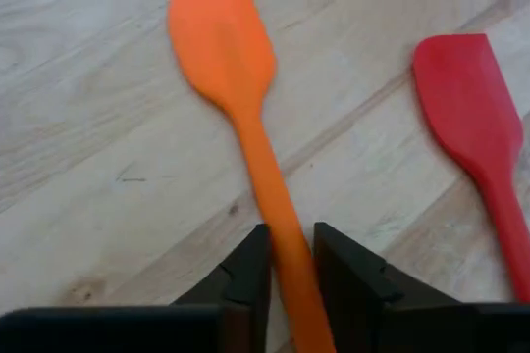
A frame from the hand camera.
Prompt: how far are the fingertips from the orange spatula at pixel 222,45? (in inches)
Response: 2.7

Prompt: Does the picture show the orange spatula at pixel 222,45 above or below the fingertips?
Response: above

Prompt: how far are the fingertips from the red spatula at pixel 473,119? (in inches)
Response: 2.7

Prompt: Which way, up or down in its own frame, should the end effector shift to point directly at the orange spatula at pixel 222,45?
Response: up

